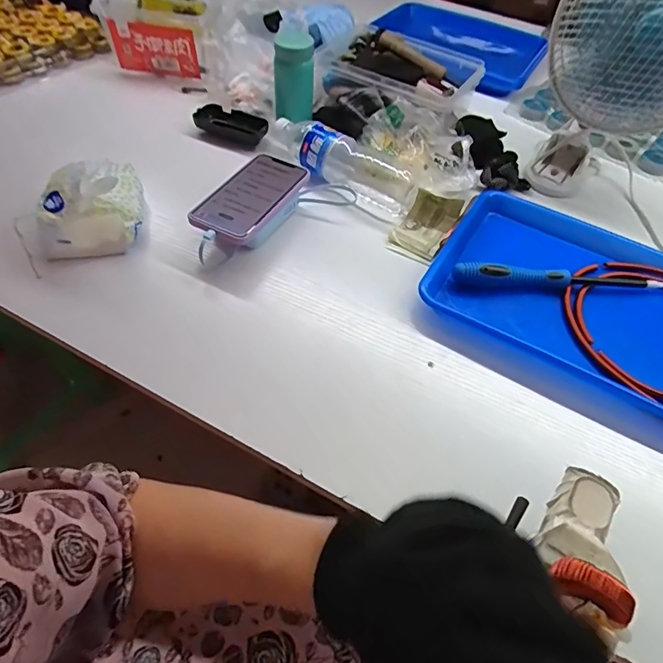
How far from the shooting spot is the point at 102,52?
893mm

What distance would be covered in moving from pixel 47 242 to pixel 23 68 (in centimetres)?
46.1

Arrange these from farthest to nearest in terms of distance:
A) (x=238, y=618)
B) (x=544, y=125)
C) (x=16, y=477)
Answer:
(x=544, y=125) > (x=238, y=618) > (x=16, y=477)

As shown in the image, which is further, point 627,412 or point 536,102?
point 536,102

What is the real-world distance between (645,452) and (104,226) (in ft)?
1.968

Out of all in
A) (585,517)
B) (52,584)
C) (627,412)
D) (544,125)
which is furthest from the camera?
(544,125)

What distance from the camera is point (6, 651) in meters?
0.197

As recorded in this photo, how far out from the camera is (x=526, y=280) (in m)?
0.539

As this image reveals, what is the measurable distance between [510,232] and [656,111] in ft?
0.690

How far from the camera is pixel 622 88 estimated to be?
54.4cm

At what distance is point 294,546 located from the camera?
0.255 m

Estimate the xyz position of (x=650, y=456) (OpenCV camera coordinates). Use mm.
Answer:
(297, 116, 430)

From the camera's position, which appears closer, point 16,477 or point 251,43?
point 16,477

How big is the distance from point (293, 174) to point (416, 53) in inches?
16.33

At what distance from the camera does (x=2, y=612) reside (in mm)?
196

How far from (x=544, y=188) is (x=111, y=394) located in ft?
3.574

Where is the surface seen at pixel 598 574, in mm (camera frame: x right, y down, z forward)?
(145, 131, 249)

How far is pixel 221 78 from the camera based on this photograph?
76.6 centimetres

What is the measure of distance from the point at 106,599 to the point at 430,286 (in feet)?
1.342

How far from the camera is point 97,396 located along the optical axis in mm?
1180

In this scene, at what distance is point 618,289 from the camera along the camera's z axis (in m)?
0.566

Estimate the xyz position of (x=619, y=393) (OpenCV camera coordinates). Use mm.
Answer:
(301, 64, 482)

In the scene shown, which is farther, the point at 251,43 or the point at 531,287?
the point at 251,43
